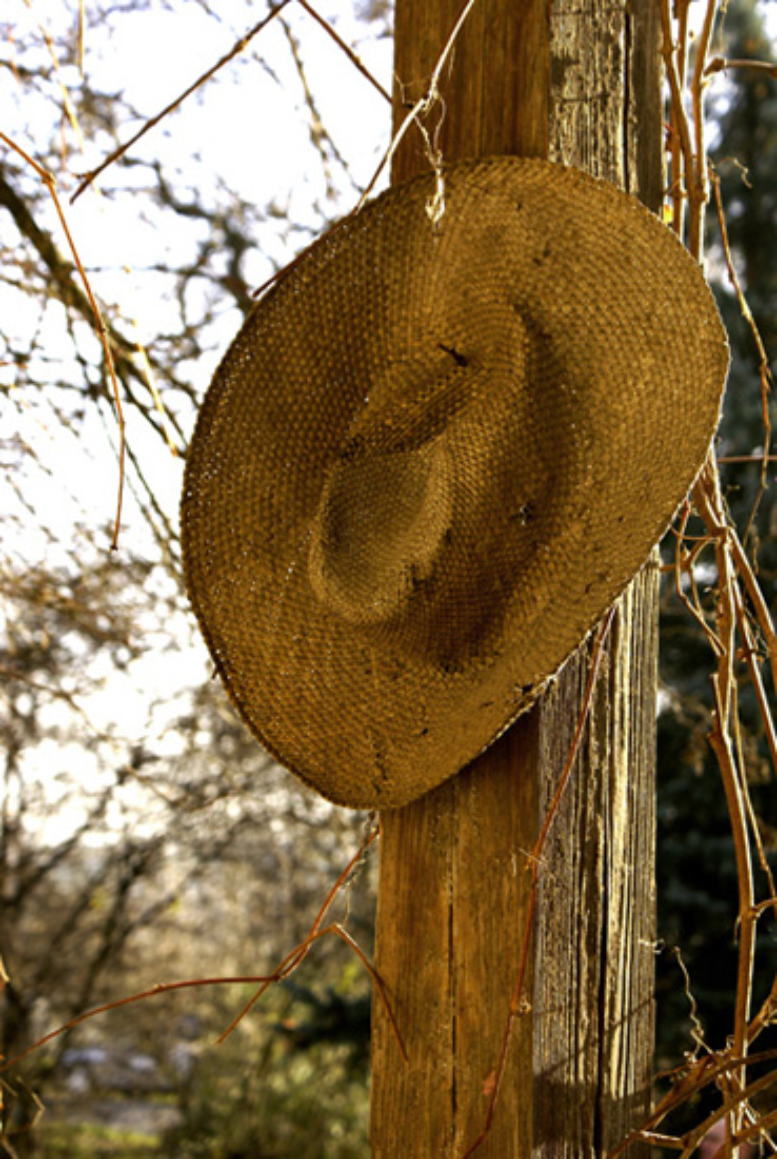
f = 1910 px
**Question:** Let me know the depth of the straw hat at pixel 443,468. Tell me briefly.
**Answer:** About 40.2 inches from the camera.

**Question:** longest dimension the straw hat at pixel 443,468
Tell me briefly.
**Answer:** Roughly 13.8 inches at its longest.

